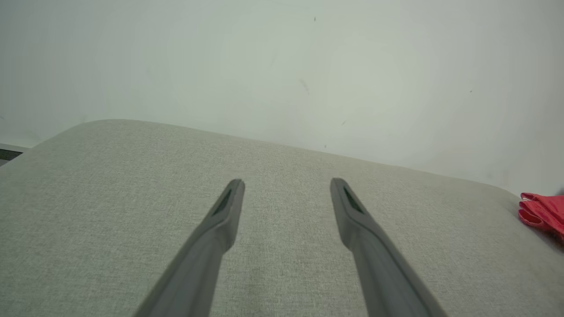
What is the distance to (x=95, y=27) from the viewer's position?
509mm

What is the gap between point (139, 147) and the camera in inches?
12.09

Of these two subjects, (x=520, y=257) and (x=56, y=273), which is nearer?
(x=56, y=273)

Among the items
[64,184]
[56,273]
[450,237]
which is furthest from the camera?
[450,237]

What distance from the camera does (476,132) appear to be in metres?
0.77

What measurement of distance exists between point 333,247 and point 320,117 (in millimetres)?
528

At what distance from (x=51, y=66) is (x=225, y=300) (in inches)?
31.49

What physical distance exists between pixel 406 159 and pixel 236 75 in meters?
0.67

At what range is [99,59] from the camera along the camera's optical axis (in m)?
0.55

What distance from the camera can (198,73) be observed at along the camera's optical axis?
58.9cm

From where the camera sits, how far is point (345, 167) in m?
0.40

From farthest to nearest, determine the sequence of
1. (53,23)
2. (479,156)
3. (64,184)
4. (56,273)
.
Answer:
(479,156) → (53,23) → (64,184) → (56,273)

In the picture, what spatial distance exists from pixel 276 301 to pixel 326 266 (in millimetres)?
60

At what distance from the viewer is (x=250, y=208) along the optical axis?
0.24 m

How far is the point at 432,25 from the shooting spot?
0.58 meters

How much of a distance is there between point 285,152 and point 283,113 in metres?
0.30

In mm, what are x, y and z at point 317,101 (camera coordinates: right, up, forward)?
(103, 206, 659)

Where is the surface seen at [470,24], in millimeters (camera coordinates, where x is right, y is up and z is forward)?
(543, 421, 592)

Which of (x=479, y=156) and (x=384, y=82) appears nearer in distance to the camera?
(x=384, y=82)

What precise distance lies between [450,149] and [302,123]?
0.59 metres

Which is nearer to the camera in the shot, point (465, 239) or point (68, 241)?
point (68, 241)

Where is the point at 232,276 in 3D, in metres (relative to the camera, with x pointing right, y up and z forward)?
(-0.042, -0.090, 0.176)

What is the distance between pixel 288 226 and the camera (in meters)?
0.23
